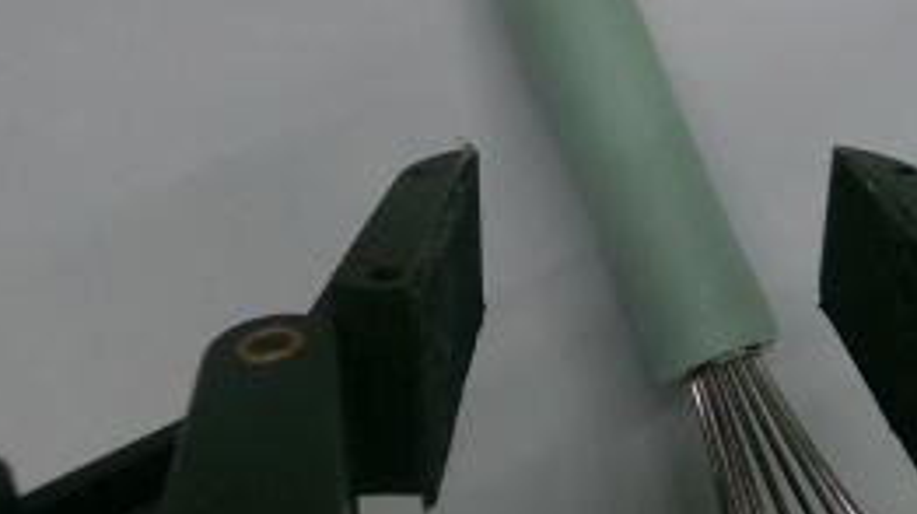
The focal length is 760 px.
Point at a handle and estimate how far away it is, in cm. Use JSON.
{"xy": [691, 284], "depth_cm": 12.2}
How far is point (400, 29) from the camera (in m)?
0.164
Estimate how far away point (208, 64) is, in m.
0.161
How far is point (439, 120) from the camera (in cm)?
15.8
